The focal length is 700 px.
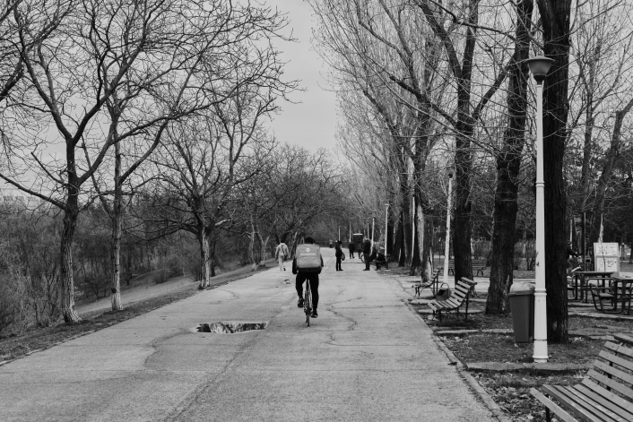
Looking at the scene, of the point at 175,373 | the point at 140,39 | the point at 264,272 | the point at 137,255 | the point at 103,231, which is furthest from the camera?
the point at 137,255

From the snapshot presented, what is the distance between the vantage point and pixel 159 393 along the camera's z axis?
7.41 metres

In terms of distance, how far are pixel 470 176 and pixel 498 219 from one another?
13.1 feet

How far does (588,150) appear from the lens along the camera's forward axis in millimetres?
19691

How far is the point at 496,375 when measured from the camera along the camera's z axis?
26.8ft

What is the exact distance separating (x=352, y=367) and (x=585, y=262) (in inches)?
964

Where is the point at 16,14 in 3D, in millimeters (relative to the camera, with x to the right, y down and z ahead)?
(-5015, -3283, 11606)

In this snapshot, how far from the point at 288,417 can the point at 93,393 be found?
2.40 m

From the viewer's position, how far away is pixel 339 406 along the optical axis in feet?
22.2

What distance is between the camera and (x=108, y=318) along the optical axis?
52.3ft

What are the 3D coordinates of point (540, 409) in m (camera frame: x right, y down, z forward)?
(2.08, 1.85, 6.55)

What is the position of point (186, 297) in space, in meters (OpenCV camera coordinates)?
(-4.08, 2.74, 21.99)

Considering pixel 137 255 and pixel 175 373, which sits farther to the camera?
pixel 137 255

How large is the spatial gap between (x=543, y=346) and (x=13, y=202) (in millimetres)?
13383

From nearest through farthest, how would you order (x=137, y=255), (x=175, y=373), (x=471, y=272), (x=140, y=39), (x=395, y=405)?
(x=395, y=405) < (x=175, y=373) < (x=140, y=39) < (x=471, y=272) < (x=137, y=255)

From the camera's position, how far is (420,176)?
2389cm

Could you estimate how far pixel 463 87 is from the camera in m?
14.4

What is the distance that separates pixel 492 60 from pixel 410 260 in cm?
2763

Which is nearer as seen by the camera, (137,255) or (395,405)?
(395,405)

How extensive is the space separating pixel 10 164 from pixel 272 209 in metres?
27.8

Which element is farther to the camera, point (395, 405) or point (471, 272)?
point (471, 272)

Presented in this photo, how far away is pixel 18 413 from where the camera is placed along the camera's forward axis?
6588mm

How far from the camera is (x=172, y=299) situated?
2135 cm
